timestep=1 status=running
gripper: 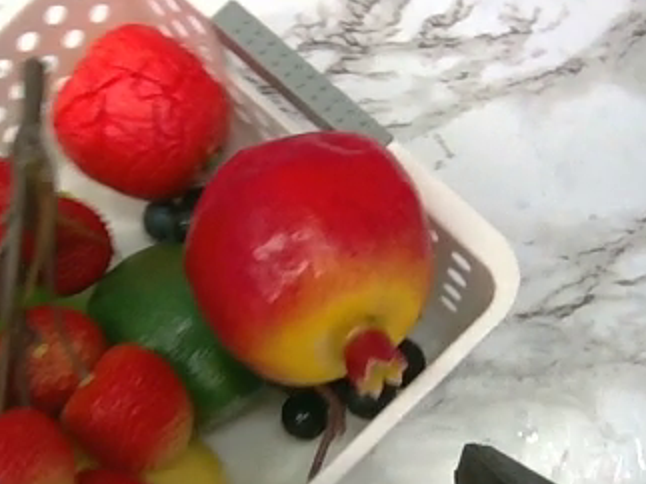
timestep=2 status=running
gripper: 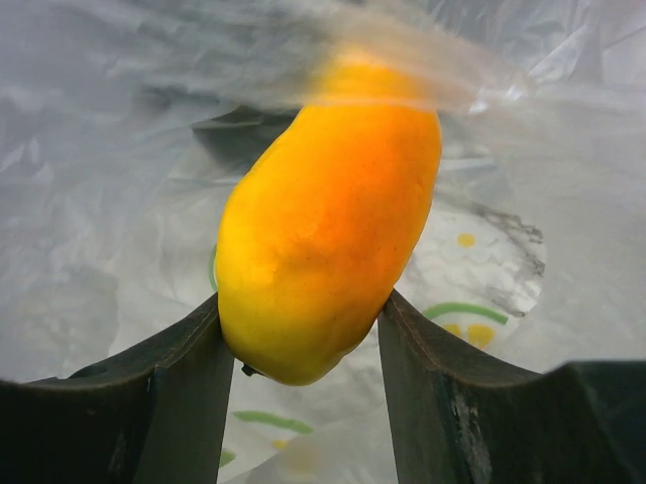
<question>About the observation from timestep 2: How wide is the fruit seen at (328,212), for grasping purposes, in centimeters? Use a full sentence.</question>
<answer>The span of the fruit seen at (328,212) from edge to edge is 5.6 cm.</answer>
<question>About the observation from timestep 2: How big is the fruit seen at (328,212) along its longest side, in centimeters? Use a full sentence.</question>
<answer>The real-world length of the fruit seen at (328,212) comes to approximately 10.5 cm.</answer>
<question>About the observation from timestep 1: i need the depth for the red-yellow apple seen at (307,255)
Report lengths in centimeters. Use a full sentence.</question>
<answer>The depth of the red-yellow apple seen at (307,255) is 21.1 cm.</answer>
